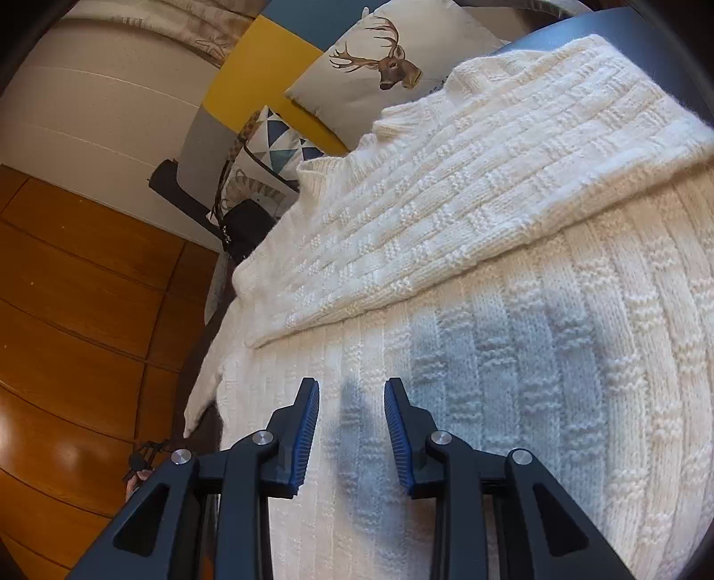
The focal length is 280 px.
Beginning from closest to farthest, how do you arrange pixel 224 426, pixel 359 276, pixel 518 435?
pixel 518 435 < pixel 359 276 < pixel 224 426

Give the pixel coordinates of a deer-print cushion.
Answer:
(402, 67)

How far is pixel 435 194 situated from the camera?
0.135 meters

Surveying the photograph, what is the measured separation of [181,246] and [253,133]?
1012 mm

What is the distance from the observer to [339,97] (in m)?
0.496

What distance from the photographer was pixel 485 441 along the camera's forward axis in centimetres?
8.6

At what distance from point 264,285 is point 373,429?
212 mm

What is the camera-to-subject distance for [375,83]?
447 millimetres

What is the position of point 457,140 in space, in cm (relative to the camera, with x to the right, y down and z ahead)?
(6.2, -10.1, 13.0)

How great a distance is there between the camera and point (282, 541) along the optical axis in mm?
140

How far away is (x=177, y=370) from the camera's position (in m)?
1.060

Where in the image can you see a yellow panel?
(259, 80)

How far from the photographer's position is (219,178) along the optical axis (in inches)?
32.00

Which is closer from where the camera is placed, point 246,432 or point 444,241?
point 444,241

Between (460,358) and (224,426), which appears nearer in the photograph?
(460,358)

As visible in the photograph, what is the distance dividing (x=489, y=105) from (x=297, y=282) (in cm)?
19.4

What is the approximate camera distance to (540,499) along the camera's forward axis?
1.88 inches

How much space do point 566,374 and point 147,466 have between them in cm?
60.4

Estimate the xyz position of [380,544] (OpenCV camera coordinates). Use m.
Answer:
(0.014, 0.110, 0.095)
